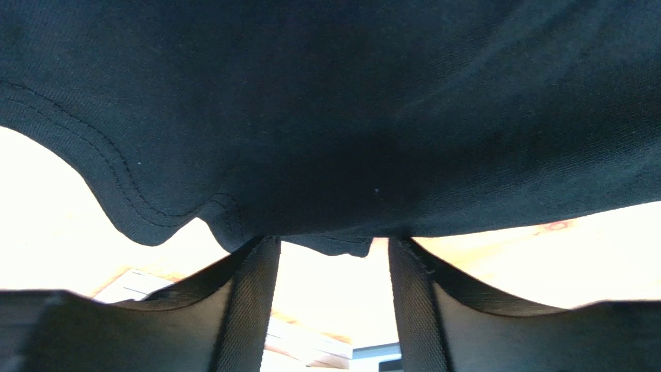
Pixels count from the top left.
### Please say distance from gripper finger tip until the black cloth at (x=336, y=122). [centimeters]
about 6.1 cm

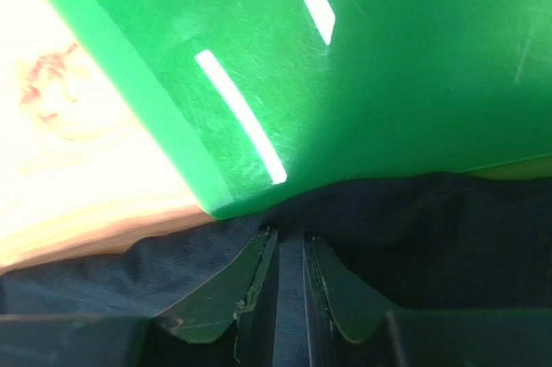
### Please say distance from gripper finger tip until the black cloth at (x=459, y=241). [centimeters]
about 5.5 cm

